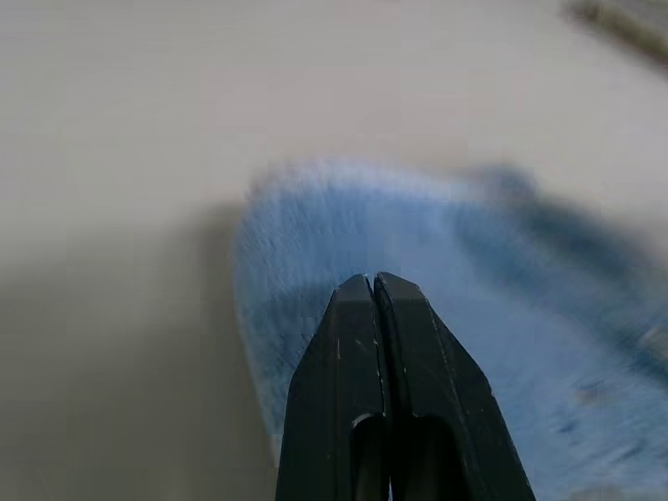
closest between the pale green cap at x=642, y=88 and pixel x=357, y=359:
Not in the image.
closest to lens, pixel x=375, y=344 or pixel x=267, y=334:
Pixel x=375, y=344.
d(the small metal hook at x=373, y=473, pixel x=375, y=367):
Not in the image.
lens-to-pixel x=301, y=401 distance:
6 centimeters.
can see the blue cloth:
True.
